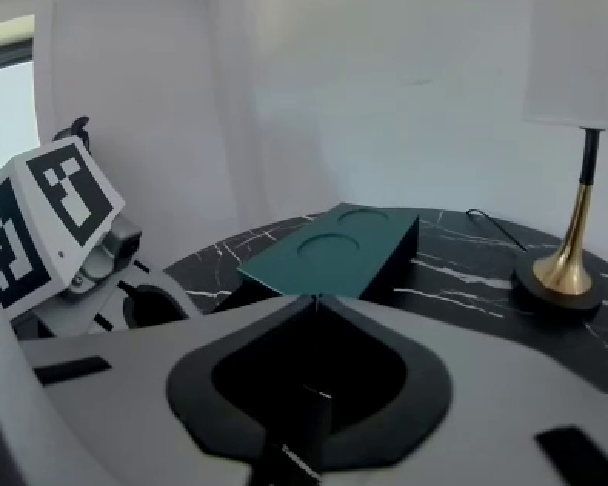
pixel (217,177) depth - 54.9 inches.
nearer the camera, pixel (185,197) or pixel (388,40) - Pixel (388,40).
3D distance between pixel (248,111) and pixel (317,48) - 20.9 inches.
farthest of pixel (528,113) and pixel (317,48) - Pixel (317,48).
